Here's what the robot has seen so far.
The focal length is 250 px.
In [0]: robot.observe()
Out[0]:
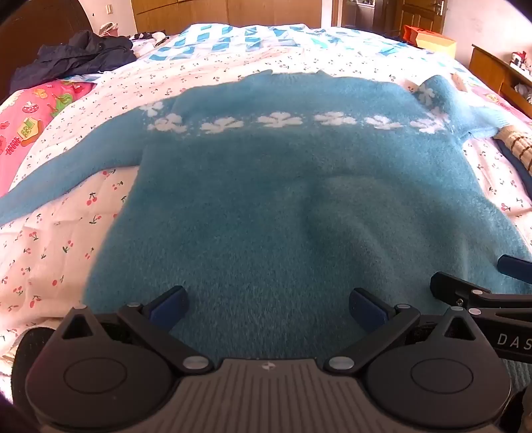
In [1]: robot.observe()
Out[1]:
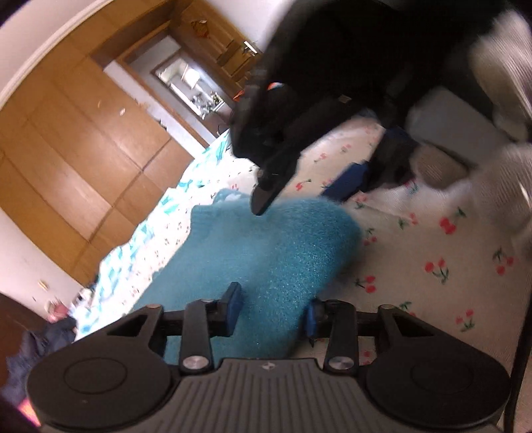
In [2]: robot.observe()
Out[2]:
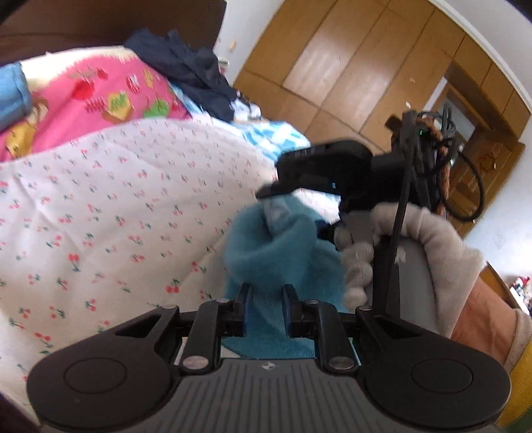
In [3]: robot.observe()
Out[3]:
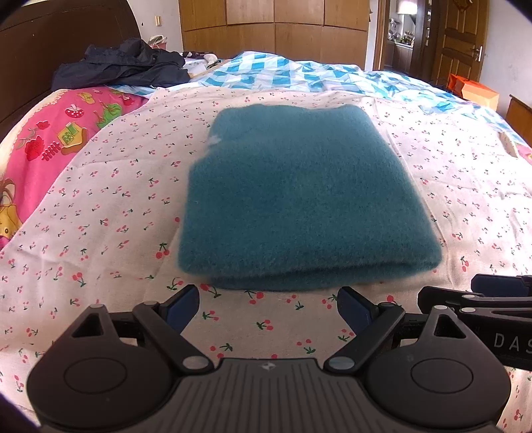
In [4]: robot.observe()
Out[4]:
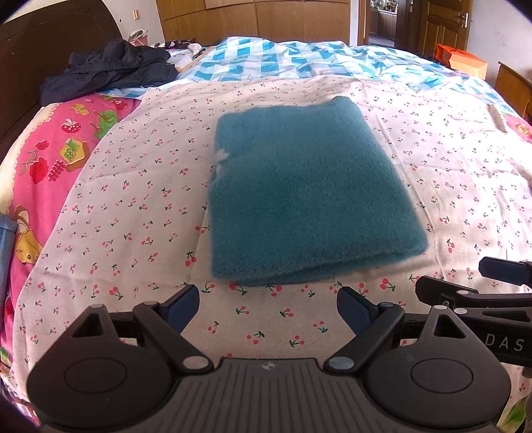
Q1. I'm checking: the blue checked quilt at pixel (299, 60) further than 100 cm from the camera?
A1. nope

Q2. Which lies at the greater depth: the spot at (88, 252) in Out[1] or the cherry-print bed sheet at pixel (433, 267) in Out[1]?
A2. the spot at (88, 252) in Out[1]

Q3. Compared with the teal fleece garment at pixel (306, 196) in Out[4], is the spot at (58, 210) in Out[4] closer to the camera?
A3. nope

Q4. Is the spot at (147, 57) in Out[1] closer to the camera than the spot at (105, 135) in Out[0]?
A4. nope

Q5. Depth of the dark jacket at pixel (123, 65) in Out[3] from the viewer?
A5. 48.6 cm

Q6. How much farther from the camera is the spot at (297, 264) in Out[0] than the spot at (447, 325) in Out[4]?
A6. 9.4 cm

